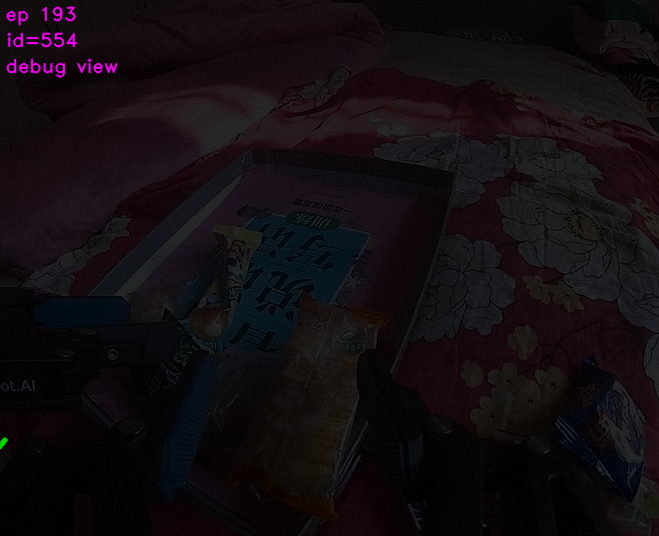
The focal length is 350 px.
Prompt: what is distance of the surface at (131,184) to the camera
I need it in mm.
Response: Estimated at 369 millimetres.

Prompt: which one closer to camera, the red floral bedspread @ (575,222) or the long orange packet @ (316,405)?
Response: I'd say the long orange packet.

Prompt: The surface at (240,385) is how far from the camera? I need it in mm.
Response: Around 161 millimetres.

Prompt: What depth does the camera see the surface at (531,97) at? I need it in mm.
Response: Looks like 486 millimetres.

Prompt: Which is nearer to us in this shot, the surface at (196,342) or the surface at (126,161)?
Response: The surface at (196,342) sits closer.

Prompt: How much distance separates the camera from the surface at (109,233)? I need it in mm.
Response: Depth: 359 millimetres.

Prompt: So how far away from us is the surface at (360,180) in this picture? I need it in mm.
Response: That's 329 millimetres.

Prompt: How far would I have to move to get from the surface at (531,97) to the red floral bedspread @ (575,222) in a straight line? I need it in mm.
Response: They're about 365 millimetres apart.

